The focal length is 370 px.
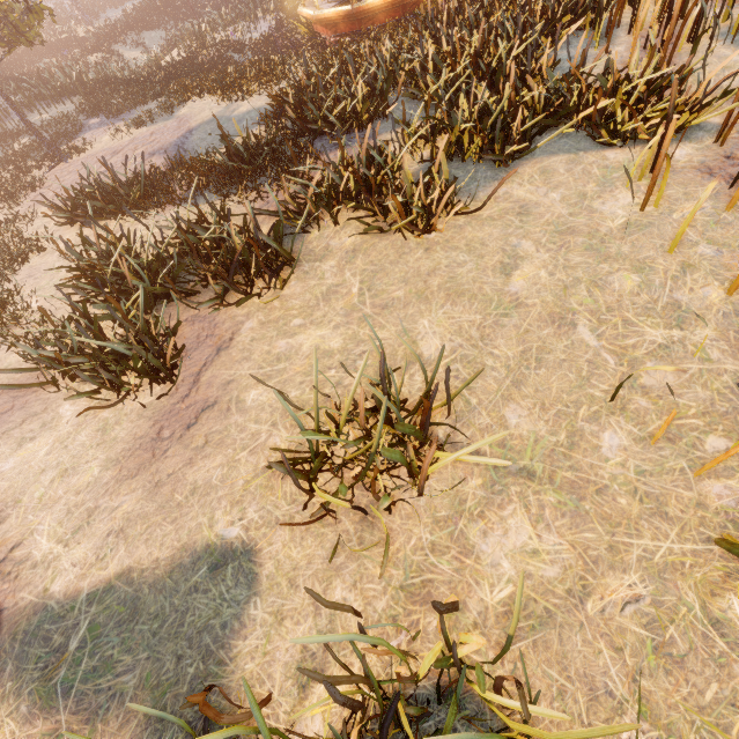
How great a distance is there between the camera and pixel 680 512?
3122 millimetres

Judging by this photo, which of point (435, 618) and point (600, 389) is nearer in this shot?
point (435, 618)

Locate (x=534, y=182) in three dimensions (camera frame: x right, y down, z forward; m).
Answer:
(2.69, -3.05, 6.03)

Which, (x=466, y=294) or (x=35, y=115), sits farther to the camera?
(x=35, y=115)

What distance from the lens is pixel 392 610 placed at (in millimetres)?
3106

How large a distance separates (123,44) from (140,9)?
4.83 metres

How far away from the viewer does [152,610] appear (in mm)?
3429

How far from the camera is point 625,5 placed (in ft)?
28.6

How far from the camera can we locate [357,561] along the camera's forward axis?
3393mm

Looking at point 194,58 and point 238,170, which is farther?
point 194,58

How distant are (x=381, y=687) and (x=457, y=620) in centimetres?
77

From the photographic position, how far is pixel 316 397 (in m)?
3.77

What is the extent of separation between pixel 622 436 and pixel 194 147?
12554 mm

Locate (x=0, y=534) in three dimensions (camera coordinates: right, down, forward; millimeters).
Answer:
(-4176, 1872, 4182)

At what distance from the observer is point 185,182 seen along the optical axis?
29.0 ft

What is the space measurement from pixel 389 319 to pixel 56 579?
469 centimetres

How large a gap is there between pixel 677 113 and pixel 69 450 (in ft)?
33.1

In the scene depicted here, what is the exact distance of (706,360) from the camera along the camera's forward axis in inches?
150

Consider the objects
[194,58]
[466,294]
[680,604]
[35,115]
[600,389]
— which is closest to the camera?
[680,604]

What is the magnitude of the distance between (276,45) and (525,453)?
2352cm

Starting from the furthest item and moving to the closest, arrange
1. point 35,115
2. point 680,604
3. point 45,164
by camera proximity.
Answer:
1. point 35,115
2. point 45,164
3. point 680,604

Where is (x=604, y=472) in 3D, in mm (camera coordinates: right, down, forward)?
(2172, 954, 3431)

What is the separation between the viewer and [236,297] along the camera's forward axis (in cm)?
632
